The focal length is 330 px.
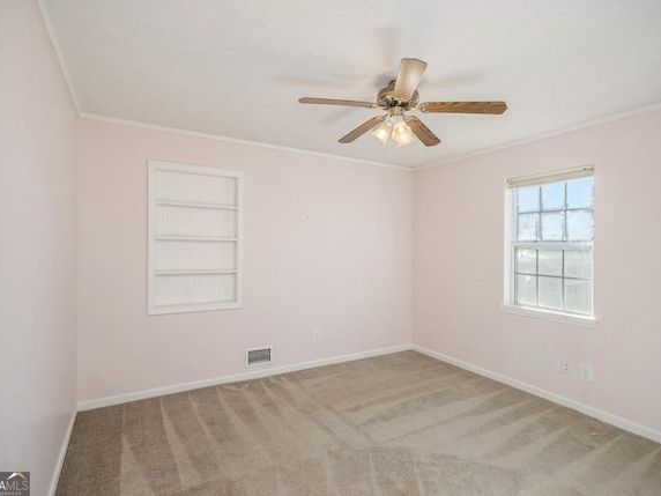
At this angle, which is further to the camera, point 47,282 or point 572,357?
point 572,357

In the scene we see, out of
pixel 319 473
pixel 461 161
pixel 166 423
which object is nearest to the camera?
pixel 319 473

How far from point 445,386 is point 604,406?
127 centimetres

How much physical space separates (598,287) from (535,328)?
68cm

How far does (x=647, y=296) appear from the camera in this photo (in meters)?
2.57

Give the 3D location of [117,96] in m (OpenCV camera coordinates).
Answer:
(-1.59, -1.13, 2.47)

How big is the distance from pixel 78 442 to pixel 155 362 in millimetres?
827

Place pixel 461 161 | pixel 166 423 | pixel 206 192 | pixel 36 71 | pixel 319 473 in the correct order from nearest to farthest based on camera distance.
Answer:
1. pixel 36 71
2. pixel 319 473
3. pixel 166 423
4. pixel 206 192
5. pixel 461 161

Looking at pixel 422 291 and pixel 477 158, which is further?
pixel 422 291

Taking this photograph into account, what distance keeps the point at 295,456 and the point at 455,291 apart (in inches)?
106

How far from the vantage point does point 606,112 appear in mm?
2684

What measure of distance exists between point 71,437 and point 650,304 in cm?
439

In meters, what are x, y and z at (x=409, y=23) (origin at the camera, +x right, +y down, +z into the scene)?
(0.39, -1.11, 1.66)

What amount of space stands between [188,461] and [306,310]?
1973 mm

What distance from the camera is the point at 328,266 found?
160 inches

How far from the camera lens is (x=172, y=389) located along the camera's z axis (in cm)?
315

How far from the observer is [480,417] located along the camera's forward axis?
2.80m

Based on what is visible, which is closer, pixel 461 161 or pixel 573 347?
pixel 573 347

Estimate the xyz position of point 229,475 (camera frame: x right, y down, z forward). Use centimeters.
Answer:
(-62, 139, 204)

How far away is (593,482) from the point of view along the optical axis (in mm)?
2046

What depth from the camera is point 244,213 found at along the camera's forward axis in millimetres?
3520

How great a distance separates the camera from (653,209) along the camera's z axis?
254cm

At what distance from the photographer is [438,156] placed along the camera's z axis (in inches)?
158
